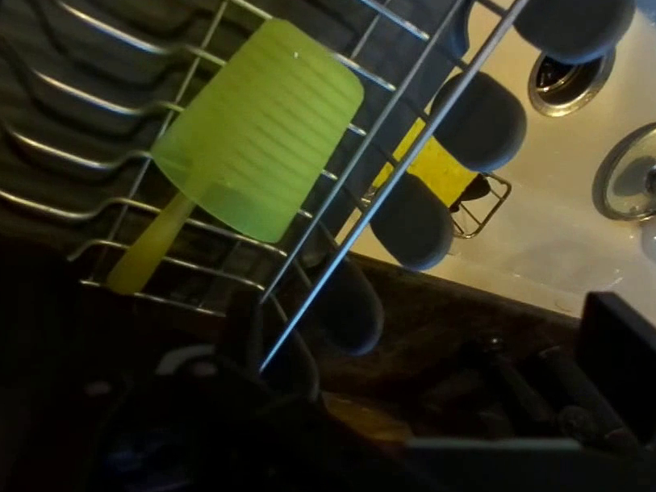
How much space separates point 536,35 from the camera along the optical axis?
0.846 ft

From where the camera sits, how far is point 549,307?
2.046ft

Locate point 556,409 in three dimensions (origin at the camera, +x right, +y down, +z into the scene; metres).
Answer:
(0.225, 0.162, 0.594)

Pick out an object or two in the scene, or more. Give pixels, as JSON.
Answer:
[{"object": "yellow cup", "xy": [269, 132]}]

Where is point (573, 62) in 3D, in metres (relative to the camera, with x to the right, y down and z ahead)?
(0.100, -0.075, 0.247)

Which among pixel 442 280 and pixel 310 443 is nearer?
pixel 310 443

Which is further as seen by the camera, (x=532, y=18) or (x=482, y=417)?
(x=482, y=417)

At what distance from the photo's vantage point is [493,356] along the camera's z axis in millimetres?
609

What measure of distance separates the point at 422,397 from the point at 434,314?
11.5cm

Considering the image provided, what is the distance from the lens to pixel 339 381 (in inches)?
21.99

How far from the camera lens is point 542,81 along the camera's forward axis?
0.65m

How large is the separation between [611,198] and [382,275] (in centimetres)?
43.6

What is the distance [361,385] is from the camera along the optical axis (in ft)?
1.89

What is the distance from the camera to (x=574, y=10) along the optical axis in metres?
0.25

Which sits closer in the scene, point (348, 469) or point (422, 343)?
point (348, 469)

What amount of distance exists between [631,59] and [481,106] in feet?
1.62

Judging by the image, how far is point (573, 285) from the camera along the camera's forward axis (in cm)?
69.0
